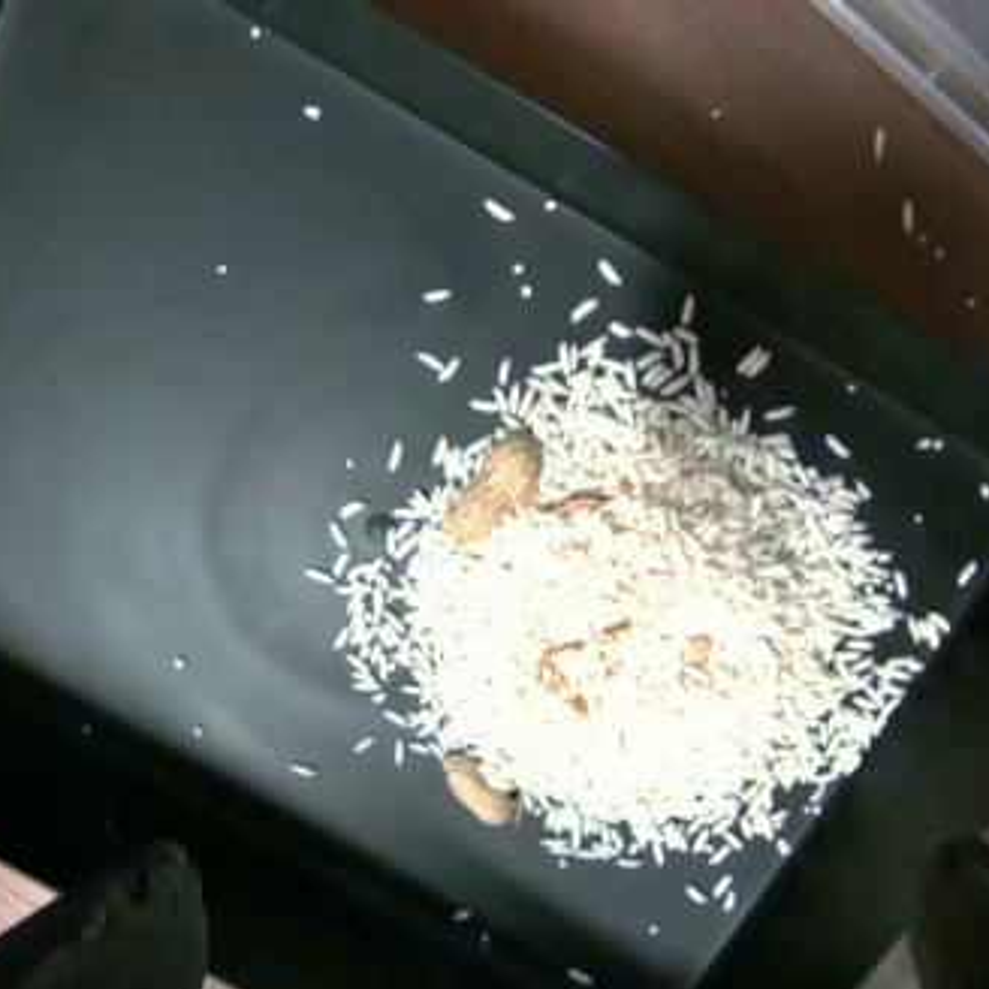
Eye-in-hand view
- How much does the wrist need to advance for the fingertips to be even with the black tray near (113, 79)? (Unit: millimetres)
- 160 millimeters
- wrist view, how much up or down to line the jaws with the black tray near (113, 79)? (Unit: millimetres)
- 70 millimeters up
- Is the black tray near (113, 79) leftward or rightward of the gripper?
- left
